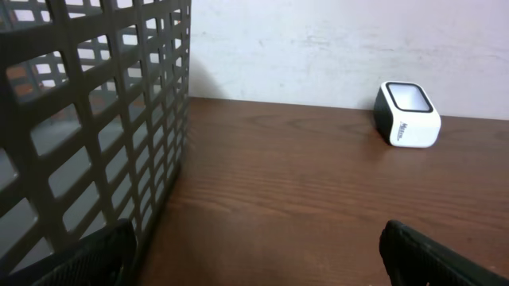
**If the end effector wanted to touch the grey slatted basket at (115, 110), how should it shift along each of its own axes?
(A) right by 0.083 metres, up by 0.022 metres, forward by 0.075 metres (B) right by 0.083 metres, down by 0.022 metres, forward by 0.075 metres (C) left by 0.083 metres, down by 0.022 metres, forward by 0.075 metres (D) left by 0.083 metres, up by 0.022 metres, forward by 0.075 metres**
D

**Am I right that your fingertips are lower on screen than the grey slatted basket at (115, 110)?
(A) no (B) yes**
B

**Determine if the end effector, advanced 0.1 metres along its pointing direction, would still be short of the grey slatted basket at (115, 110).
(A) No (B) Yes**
A

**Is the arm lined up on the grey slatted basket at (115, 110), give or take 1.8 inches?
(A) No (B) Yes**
A

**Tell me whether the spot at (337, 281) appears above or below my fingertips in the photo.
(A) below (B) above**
A

